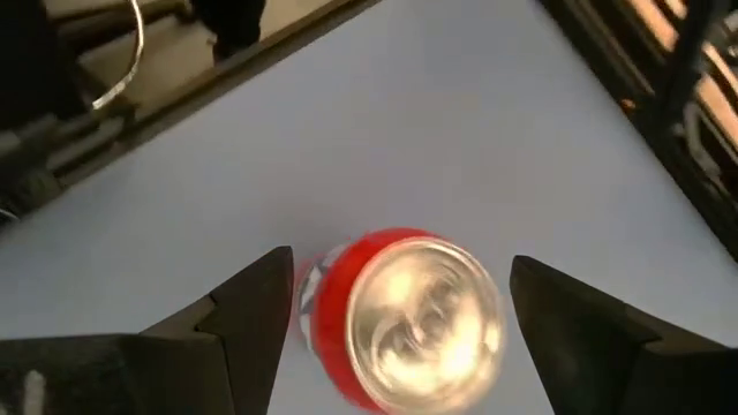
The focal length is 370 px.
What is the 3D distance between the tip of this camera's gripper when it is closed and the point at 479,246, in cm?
21.9

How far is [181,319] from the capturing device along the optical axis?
0.065 m

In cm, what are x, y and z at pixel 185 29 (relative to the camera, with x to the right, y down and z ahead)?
(-13.2, -12.8, 26.4)

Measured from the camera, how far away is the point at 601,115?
42.1cm

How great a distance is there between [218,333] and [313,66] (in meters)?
0.270

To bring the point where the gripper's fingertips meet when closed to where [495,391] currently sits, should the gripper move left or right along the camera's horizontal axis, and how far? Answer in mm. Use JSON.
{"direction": "right", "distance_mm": 85}

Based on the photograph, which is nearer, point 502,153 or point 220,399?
point 220,399

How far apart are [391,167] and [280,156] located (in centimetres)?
8.8

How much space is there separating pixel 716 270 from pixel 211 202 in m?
0.538

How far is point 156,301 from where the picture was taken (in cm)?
21.6

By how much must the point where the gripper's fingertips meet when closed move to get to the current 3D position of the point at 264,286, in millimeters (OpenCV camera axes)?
(-33, -2, -28)

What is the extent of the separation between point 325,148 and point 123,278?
15.5 cm

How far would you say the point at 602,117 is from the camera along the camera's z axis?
1.382 feet

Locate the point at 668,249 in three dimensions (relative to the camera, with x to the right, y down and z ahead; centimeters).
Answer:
(32.3, 4.4, 40.1)

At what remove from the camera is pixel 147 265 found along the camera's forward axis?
0.219 metres

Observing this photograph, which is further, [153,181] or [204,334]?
[153,181]

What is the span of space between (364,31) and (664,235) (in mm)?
385

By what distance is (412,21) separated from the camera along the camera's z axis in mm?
349

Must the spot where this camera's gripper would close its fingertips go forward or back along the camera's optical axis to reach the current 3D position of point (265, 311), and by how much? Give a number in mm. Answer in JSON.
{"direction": "back", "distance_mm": 28}

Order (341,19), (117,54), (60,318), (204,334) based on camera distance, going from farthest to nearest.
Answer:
(341,19), (117,54), (60,318), (204,334)

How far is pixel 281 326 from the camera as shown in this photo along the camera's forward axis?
3.64 inches

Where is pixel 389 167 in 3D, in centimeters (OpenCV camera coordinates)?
(1.5, -3.3, 30.1)

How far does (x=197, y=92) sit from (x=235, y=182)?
6.8 centimetres

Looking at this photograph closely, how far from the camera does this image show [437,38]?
1.167 feet

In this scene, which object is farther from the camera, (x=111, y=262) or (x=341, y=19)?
(x=341, y=19)

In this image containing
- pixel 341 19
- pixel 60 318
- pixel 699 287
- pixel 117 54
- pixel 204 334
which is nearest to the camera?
pixel 204 334

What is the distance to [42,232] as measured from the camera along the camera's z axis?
203 millimetres
